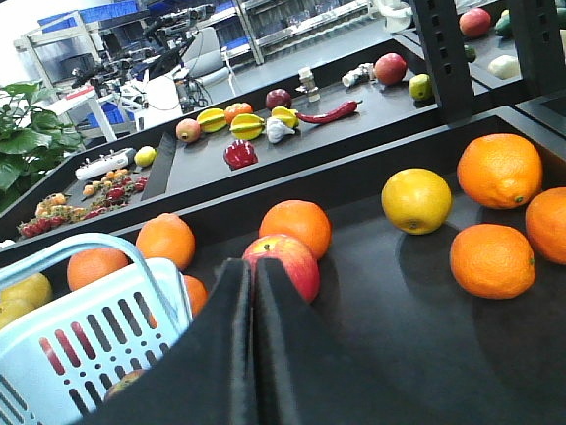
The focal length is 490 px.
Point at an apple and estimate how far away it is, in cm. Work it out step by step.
Location: (284, 247)
Opposite edges: (253, 242), (319, 280)
Size in pixels = √((319 − 253)² + (280 − 242)²) = 76 px
Real size ≈ 9.2 cm
Depth = focal length × real size / size in pixels = 490 × 9.2 / 76 = 59.3 cm
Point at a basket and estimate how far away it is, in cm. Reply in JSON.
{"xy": [46, 370], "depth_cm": 48.4}
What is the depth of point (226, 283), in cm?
10.3
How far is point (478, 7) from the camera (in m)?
1.395
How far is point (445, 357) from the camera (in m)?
0.450
